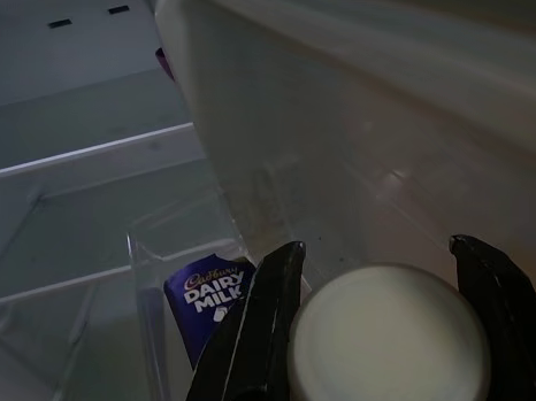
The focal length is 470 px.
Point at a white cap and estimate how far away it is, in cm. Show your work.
Pixel: (388, 355)
Opposite edges: (288, 358), (490, 358)
Apparent size = 490 − 288 = 202 px
Physical size ≈ 3.3 cm
Depth = focal length × physical size / apparent size = 470 × 3.3 / 202 = 7.7 cm
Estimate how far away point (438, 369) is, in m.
0.07
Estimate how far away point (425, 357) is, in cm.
7.7
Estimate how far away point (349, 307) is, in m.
0.08
